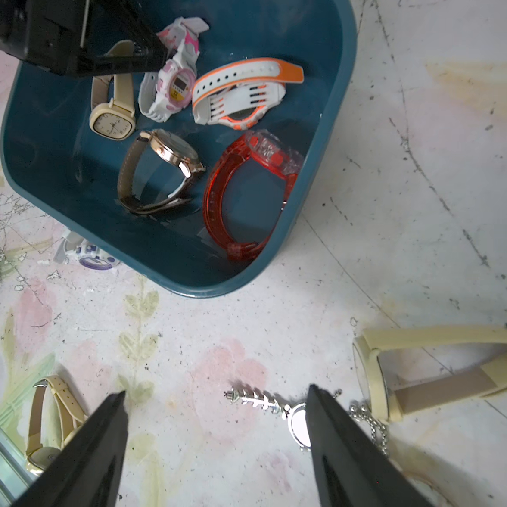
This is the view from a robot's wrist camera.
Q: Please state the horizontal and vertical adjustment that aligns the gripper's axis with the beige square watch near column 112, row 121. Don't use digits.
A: left by eight centimetres and up by seven centimetres
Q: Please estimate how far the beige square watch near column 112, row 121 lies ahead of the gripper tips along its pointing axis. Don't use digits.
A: nineteen centimetres
